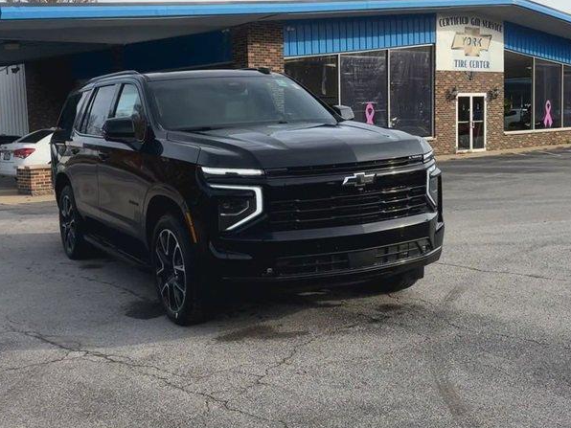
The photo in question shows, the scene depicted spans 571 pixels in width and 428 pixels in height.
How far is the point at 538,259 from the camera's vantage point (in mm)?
8064

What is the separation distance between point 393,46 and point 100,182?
17.6 meters

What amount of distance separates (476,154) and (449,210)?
1488 centimetres

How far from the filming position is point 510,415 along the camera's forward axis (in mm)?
4125

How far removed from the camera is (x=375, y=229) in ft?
17.8

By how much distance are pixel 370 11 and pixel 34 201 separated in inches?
441

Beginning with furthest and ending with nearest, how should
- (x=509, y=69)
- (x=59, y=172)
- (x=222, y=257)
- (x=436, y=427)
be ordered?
(x=509, y=69), (x=59, y=172), (x=222, y=257), (x=436, y=427)

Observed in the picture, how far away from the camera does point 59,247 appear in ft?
31.5

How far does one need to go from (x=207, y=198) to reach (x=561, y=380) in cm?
248

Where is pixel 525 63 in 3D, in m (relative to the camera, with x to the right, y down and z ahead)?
(9.08, -5.72, 29.88)

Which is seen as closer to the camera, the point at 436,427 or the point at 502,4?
the point at 436,427

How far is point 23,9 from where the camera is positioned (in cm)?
1406

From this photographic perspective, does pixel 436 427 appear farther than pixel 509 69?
No

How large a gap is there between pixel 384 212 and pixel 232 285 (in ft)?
3.95

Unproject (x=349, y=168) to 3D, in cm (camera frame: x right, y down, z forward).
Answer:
(44, -31, 535)

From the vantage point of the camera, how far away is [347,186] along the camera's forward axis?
5339mm

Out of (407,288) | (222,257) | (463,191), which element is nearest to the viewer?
(222,257)

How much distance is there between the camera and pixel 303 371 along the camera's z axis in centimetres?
483

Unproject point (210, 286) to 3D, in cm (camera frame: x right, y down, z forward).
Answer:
(-54, 52, 548)

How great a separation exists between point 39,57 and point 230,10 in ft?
33.5

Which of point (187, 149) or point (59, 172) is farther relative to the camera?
point (59, 172)

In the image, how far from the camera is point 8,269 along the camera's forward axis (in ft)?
26.9

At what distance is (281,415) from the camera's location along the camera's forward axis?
13.6ft
